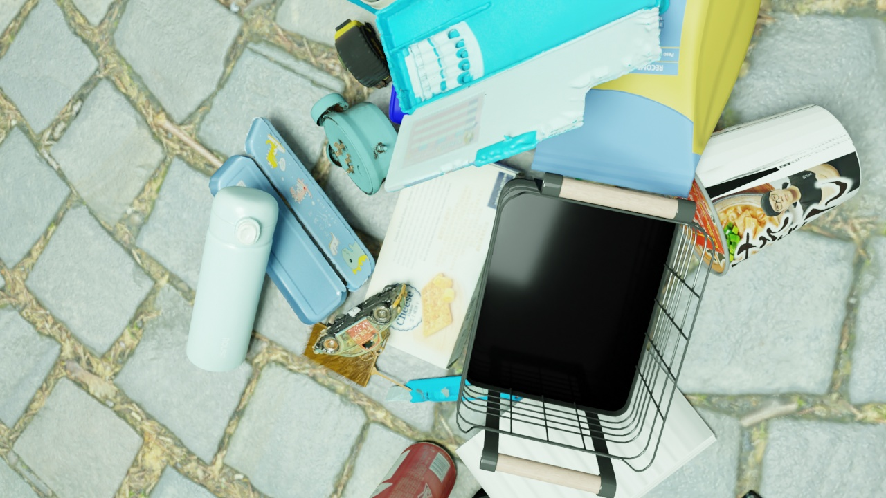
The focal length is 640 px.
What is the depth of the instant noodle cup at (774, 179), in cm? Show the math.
Edge pixels: (697, 245), (855, 149)
Physical size parallel to the image plane ≈ 15.7 cm
Size in the image = sqrt((855 - 697)^2 + (245 - 149)^2) = 185 px
Distance from the camera = focal length * physical size / size in the image = 640 * 15.7 / 185 = 54.3 cm
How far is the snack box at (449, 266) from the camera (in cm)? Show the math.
Edge pixels: (488, 164), (427, 362)
Physical size parallel to the image plane ≈ 20.9 cm
Size in the image = sqrt((488 - 427)^2 + (362 - 164)^2) = 207 px
Distance from the camera = focal length * physical size / size in the image = 640 * 20.9 / 207 = 64.6 cm
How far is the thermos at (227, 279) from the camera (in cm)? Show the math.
Edge pixels: (249, 187), (213, 372)
Physical size parallel to the image plane ≈ 19.9 cm
Size in the image = sqrt((249 - 213)^2 + (372 - 187)^2) = 188 px
Distance from the camera = focal length * physical size / size in the image = 640 * 19.9 / 188 = 67.7 cm
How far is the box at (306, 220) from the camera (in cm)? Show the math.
Edge pixels: (231, 156), (340, 305)
Physical size parallel to the image plane ≈ 19.8 cm
Size in the image = sqrt((340 - 231)^2 + (305 - 156)^2) = 185 px
Distance from the camera = focal length * physical size / size in the image = 640 * 19.8 / 185 = 68.5 cm
